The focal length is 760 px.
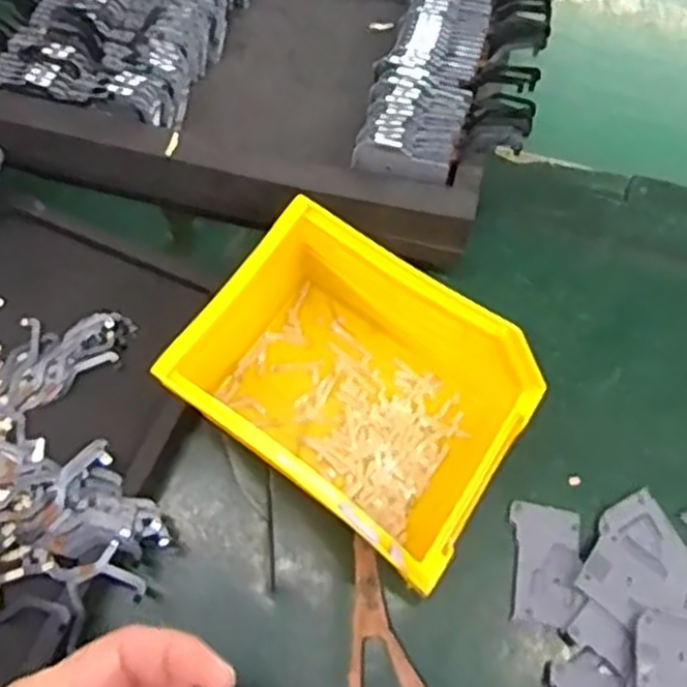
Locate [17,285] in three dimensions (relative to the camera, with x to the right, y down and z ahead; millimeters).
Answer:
(-169, -32, 390)

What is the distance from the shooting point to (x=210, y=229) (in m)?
0.41

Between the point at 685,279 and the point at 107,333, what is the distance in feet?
0.99

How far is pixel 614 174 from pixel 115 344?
28.7 centimetres

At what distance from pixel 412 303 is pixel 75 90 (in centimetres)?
20.9

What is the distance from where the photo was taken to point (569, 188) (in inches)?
16.83

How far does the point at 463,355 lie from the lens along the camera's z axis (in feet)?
1.17

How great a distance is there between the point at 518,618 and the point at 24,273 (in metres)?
0.29

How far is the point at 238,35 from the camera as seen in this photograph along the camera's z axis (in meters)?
0.45

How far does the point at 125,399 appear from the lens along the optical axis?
1.201 ft

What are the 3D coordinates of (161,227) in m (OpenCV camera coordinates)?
(-0.102, -0.067, 0.418)

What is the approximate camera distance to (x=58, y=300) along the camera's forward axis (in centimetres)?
38.4

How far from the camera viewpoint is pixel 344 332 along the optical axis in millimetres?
393

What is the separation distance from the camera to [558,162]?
43.1 cm

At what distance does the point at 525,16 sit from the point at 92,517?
0.34 metres

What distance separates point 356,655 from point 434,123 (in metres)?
0.25

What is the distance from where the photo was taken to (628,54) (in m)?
0.47

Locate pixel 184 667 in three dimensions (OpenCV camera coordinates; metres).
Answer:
(-0.050, 0.097, 0.259)
